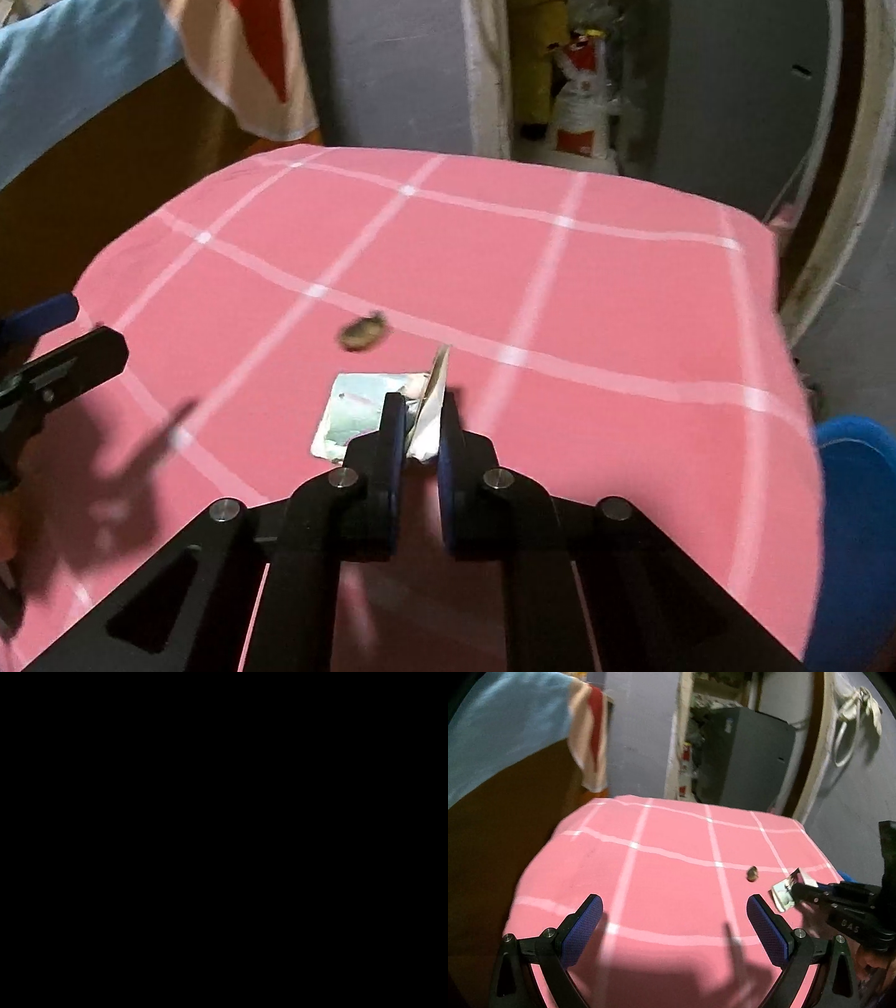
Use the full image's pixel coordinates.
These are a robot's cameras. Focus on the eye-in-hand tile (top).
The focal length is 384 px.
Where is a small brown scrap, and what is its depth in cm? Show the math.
Pixel: (361, 330)
Edges: (340, 345), (388, 321)
Size in pixels = √((388 - 340)² + (345 - 321)²) = 54 px
Physical size ≈ 2.4 cm
Distance from the camera = focal length · physical size / size in pixels = 384 · 2.4 / 54 = 17.1 cm
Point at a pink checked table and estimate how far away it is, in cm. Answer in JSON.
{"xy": [542, 294], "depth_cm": 17.6}
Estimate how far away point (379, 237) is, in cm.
22.5
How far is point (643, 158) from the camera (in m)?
0.864
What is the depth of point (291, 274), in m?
0.210
